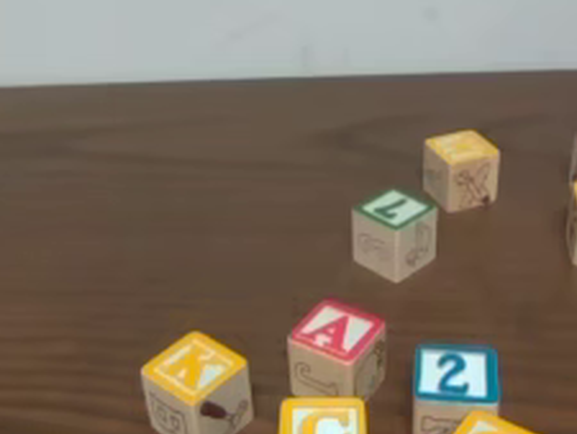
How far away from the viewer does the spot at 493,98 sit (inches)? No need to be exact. 22 inches
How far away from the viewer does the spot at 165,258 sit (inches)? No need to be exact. 17 inches
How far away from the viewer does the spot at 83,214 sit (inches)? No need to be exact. 19 inches
